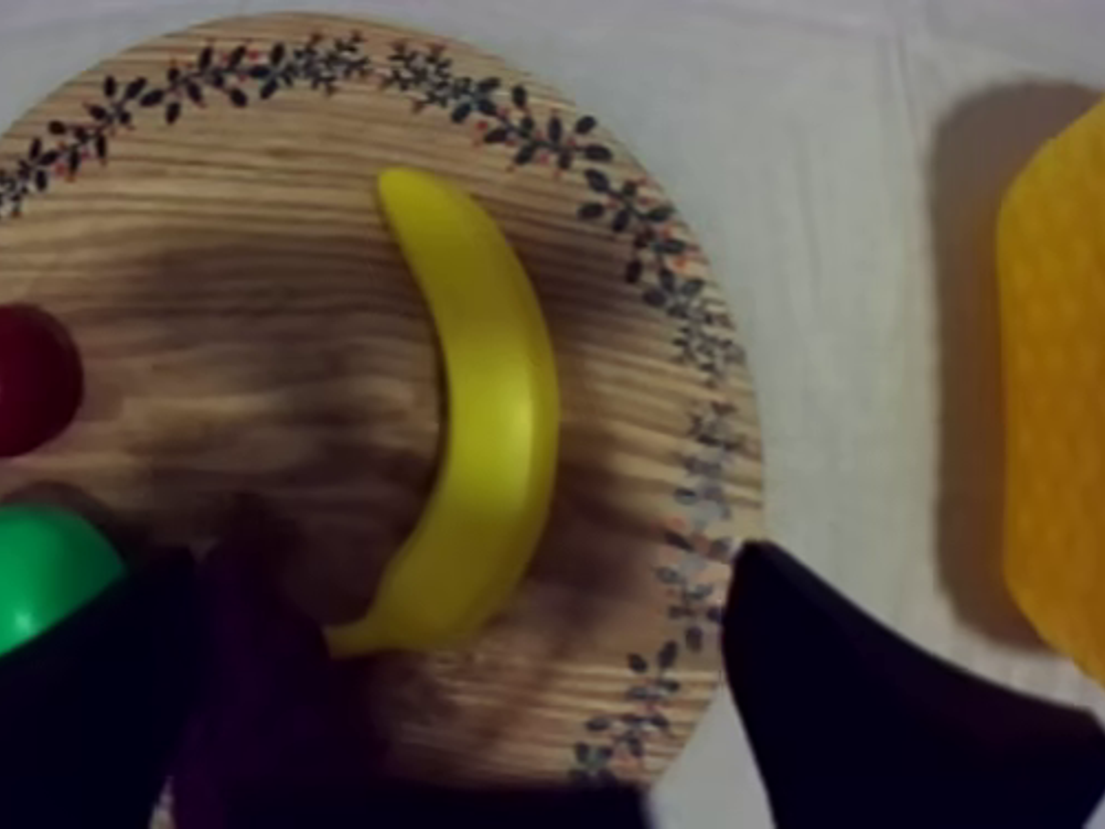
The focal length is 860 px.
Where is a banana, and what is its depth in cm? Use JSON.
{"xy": [455, 567], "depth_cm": 22.8}
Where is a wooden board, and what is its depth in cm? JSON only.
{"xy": [162, 208], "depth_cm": 25.1}
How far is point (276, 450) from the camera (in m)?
0.255
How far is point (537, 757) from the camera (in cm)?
25.3
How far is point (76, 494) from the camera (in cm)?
25.2
